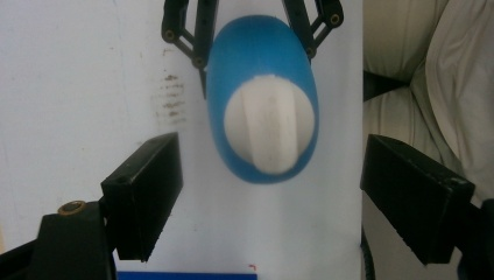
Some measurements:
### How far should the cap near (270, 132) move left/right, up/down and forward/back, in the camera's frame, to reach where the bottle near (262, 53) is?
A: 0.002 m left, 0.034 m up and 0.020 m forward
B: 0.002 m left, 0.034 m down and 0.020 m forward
A

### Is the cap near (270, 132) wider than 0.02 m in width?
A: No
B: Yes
B

